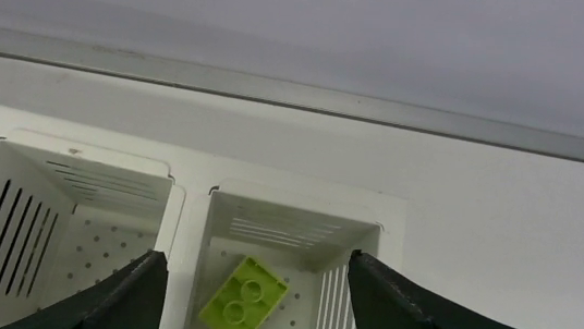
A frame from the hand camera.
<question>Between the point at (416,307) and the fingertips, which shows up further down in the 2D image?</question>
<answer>The point at (416,307)</answer>
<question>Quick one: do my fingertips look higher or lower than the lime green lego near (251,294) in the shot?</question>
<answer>Higher</answer>
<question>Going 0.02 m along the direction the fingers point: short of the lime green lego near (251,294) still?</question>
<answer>Yep</answer>
